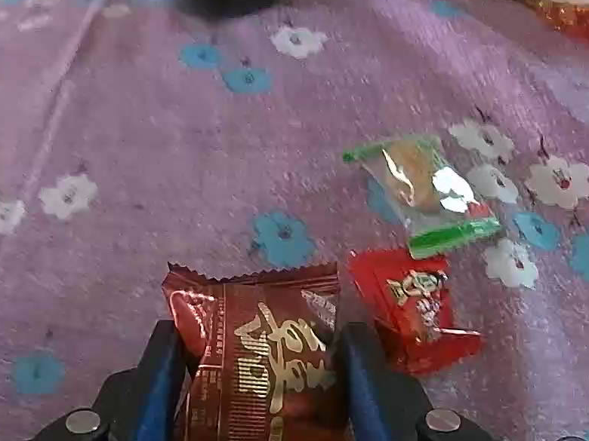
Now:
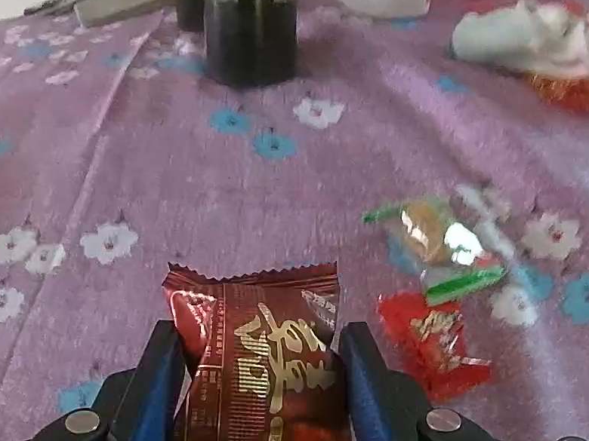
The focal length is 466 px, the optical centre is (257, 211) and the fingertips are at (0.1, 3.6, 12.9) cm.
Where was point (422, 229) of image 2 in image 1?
[407, 172]
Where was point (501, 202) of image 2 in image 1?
[503, 140]
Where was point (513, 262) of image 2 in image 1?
[515, 210]
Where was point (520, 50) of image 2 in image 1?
out of view
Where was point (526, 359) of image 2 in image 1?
[522, 326]
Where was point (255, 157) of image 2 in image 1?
[226, 94]
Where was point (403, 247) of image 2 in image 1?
[386, 191]
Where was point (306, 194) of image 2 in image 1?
[279, 132]
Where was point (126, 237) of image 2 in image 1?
[85, 189]
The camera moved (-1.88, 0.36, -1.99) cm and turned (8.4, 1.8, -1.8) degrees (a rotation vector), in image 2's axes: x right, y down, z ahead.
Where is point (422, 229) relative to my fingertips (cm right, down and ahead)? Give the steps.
In image 1: (407, 172)
Lens distortion: too large to triangulate
Estimated depth: about 17.4 cm
Right of the camera: about 6.5 cm
Down from the camera: about 0.7 cm
From the fingertips = (right, down, depth) - fingertips = (6.5, 0.7, 17.4) - (0.1, 3.6, 12.9) = (6.4, -2.9, 4.5) cm
Between the fingers? no
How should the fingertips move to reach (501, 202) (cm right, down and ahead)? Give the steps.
In image 1: (503, 140)
Lens distortion: too large to triangulate
Estimated depth: about 20.0 cm
Right of the camera: about 11.7 cm
Down from the camera: about -0.4 cm
From the fingertips = (right, down, depth) - fingertips = (11.7, -0.4, 20.0) - (0.1, 3.6, 12.9) = (11.6, -4.0, 7.1) cm
Between the fingers? no
